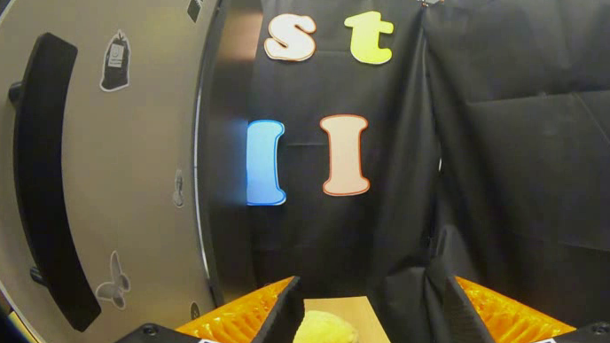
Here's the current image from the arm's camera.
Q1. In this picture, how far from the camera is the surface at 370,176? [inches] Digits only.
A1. 31

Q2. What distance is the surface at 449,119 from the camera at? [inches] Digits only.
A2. 26

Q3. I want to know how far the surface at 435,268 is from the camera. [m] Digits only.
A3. 0.67

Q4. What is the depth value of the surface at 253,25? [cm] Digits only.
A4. 52

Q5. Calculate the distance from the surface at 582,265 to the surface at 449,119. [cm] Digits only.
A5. 52

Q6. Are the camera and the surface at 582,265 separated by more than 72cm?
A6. No

